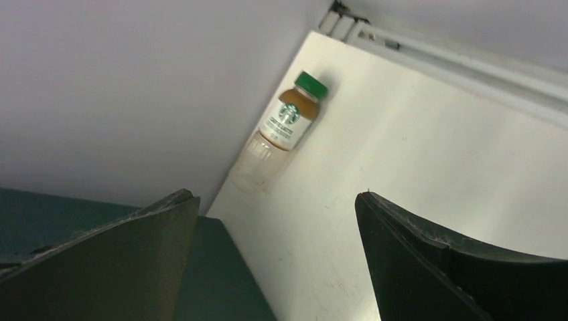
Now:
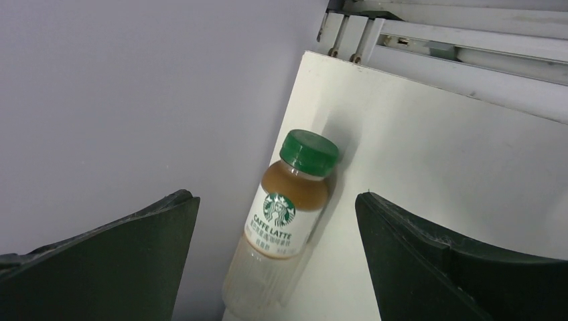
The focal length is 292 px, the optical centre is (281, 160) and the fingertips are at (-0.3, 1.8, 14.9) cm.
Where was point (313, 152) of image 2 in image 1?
[317, 83]
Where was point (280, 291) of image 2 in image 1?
[274, 173]
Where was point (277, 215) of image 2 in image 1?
[288, 117]
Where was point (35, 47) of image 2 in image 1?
out of view
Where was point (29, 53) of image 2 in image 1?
out of view
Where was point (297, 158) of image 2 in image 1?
[306, 86]
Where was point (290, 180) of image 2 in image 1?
[300, 97]
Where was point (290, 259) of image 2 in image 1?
[286, 151]
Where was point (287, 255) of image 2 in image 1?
[285, 147]
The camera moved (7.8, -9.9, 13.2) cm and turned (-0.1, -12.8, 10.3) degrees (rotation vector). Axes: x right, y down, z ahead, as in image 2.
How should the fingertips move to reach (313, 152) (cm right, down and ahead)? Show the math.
Match in image 1: (317, 83)
Lens distortion: small
Corrected for the turn = (317, 83) rotated by (0.1, 12.8, -10.3) degrees = (370, 67)
Disparity in y = 67 − 152 = -85 px
Pixels from centre = 67 − 160 = -93 px
Depth = (focal length × move down − pixels from centre × move ahead) / disparity = (292 × (-9.9) − (-93) × 13.2) / (-85) = (-2890.8 − (-1227.6)) / (-85) = -1663.2 / (-85) = 19.6 cm
Right of the camera = (x − centre x) × depth / focal length = (313 − 281) × 19.6 / 292 = 2.1 cm
Down from the camera = (y − centre y) × depth / focal length = (152 − 160) × 19.6 / 292 = -0.5 cm
Offset = (right, down, depth) − fingertips = (2.1, -0.5, 19.6) − (-0.3, 1.8, 14.9) = (2.4, -2.3, 4.7) cm
Between the fingers? no
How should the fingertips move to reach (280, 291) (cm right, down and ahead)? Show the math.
Match in image 1: (274, 173)
Lens distortion: small
Corrected for the turn = (274, 173) rotated by (0.1, 12.8, -10.3) degrees = (342, 168)
Disparity in y = 168 − 291 = -123 px
Pixels from centre = 168 − 160 = 8 px
Depth = (focal length × move down − pixels from centre × move ahead) / disparity = (292 × (-9.9) − 8 × 13.2) / (-123) = (-2890.8 − 105.6) / (-123) = -2996.4 / (-123) = 24.4 cm
Right of the camera ≈ -0.1 cm
Down from the camera ≈ 11.1 cm
Offset = (right, down, depth) − fingertips = (-0.1, 11.1, 24.4) − (-0.3, 1.8, 14.9) = (0.2, 9.3, 9.5) cm
Between the fingers? no
